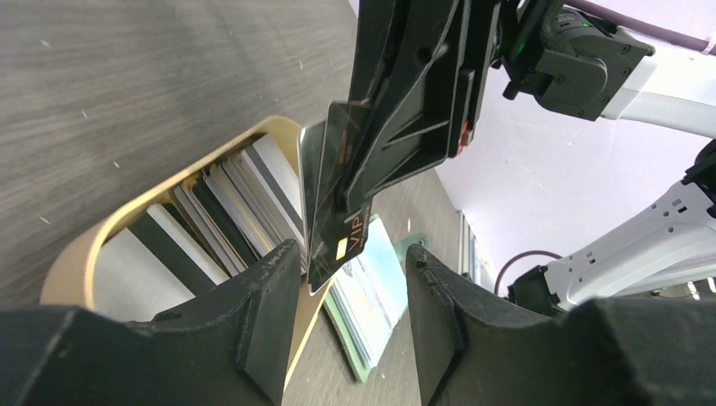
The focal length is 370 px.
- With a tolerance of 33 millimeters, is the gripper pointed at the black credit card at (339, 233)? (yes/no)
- yes
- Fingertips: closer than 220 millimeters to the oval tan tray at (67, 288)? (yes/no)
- yes
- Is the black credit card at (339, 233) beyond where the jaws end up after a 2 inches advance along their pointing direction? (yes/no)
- no
